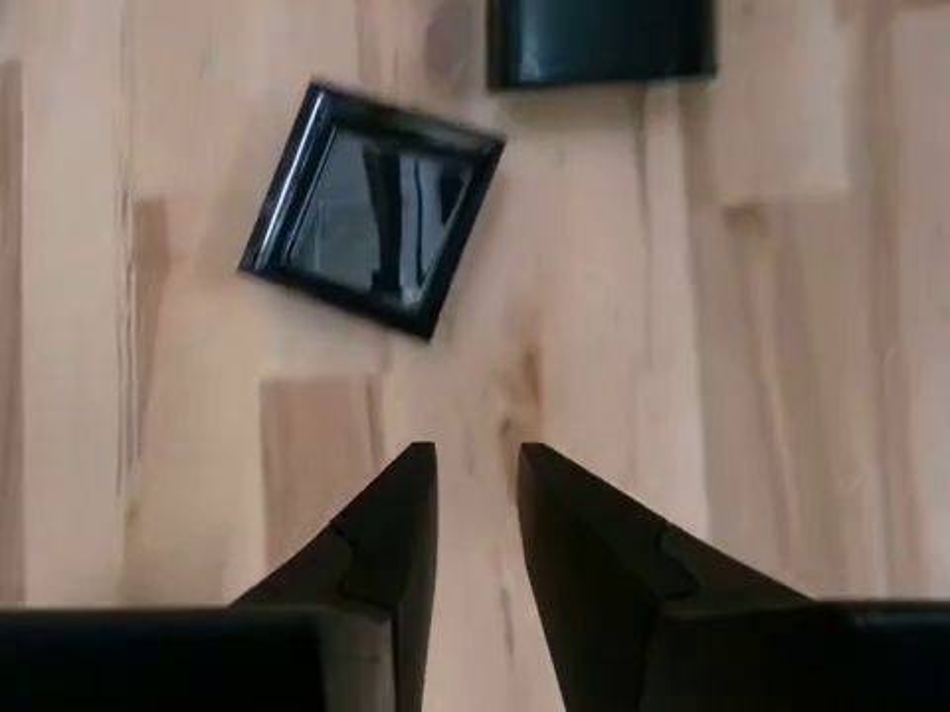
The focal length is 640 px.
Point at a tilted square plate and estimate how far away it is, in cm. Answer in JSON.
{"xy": [375, 204], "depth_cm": 19.2}
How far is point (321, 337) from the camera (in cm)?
20.2
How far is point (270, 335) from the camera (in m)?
0.205
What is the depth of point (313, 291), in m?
0.190
